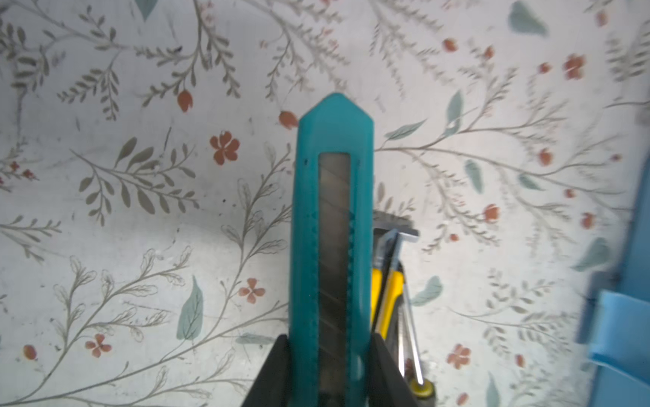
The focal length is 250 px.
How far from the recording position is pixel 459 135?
16.4 centimetres

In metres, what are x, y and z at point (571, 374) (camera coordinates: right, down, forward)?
(0.183, 0.119, 0.185)

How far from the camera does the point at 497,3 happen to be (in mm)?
162

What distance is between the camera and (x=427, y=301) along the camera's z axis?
6.59 inches

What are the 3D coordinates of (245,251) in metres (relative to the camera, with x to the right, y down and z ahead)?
(-0.047, 0.026, 0.150)

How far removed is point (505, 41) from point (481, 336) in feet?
0.607

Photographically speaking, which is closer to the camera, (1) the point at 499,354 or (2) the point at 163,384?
(2) the point at 163,384

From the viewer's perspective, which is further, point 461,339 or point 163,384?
point 461,339

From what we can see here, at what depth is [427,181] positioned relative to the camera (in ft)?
0.534

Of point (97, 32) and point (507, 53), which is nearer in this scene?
point (97, 32)

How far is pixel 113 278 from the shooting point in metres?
0.142

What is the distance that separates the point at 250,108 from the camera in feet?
0.480

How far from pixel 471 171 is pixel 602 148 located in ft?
0.340

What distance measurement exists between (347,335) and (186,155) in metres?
0.125

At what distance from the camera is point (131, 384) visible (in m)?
0.147

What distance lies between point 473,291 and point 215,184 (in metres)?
0.179

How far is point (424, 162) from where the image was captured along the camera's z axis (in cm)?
16.2
